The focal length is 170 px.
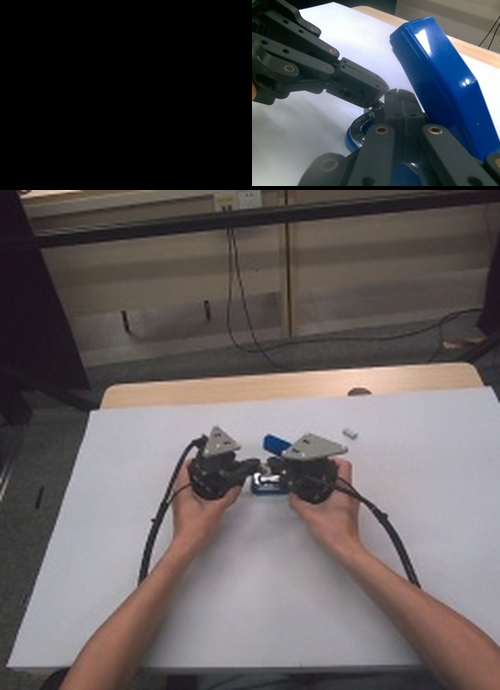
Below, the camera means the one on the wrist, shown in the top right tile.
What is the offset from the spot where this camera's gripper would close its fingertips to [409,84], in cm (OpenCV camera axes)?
(2.8, -1.6, 9.2)

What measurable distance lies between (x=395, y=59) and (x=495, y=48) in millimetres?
1252

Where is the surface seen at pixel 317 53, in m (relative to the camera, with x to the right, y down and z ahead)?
(-0.039, -0.027, 0.115)

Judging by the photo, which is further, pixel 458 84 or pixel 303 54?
pixel 303 54

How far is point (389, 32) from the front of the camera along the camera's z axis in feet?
1.013

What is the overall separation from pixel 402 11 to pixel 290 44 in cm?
153.0

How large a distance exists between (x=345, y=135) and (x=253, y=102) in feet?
0.346

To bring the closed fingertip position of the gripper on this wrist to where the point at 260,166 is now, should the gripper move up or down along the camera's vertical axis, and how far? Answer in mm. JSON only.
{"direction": "down", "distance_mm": 49}

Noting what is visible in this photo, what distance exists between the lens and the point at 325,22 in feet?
1.105

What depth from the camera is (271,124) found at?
0.515 ft

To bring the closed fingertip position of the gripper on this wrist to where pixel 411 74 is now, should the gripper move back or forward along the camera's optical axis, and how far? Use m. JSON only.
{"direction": "back", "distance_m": 0.033}

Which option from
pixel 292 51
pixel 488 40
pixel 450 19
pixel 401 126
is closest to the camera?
pixel 401 126

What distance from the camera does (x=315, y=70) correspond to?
0.098m

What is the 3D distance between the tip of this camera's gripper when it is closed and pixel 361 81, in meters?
0.027

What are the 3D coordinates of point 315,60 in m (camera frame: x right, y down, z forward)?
(-0.036, -0.019, 0.101)

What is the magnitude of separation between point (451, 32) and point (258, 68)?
1.428m

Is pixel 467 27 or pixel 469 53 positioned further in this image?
pixel 467 27

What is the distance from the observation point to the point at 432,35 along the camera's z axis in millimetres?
77

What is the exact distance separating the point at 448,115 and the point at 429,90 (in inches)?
0.53

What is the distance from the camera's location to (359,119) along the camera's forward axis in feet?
0.464

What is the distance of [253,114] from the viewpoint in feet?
0.543

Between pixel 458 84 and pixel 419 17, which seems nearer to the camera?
pixel 458 84

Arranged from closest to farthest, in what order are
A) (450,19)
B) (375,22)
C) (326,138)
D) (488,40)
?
(326,138), (375,22), (488,40), (450,19)

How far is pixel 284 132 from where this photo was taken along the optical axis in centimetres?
15.1

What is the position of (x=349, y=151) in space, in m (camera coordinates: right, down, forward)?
(-0.022, 0.048, 0.139)

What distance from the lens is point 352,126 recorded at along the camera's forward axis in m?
0.138

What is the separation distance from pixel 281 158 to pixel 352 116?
0.066 metres
